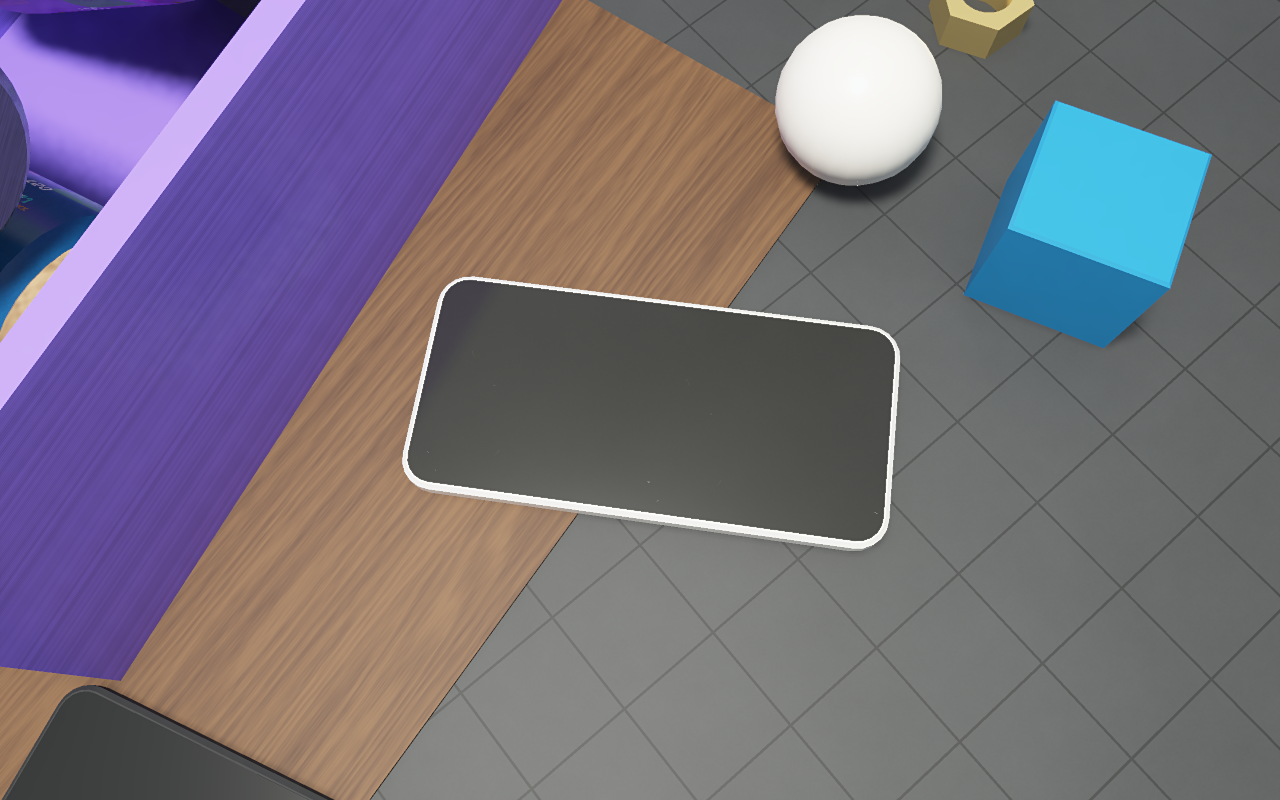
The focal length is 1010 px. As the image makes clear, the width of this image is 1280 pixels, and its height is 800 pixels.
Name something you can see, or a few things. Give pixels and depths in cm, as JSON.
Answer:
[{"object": "ball", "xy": [858, 100], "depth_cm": 32.5}]

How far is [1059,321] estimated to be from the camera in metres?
0.348

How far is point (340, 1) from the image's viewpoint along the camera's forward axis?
27.2 centimetres

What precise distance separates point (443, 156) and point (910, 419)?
19.1cm

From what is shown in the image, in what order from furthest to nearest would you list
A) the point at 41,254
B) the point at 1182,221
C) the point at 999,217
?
the point at 999,217 > the point at 1182,221 > the point at 41,254

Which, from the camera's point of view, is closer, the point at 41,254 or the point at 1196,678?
the point at 41,254

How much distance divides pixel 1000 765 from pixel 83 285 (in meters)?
0.286

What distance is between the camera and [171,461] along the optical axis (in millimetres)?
294

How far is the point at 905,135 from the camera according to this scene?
33.2 cm

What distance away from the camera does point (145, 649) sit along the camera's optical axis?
0.324 metres

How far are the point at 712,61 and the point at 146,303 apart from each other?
0.768 ft

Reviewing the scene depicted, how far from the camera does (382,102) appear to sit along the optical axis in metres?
0.313

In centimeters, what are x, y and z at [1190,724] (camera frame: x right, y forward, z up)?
(17.0, 31.2, -10.0)

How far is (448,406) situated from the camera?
340 millimetres

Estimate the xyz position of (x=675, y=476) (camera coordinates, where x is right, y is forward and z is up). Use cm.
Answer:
(1.2, 33.1, -2.5)

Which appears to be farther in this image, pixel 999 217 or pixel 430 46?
pixel 999 217

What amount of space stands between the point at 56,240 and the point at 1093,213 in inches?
12.16

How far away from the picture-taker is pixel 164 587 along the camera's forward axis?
0.321 metres
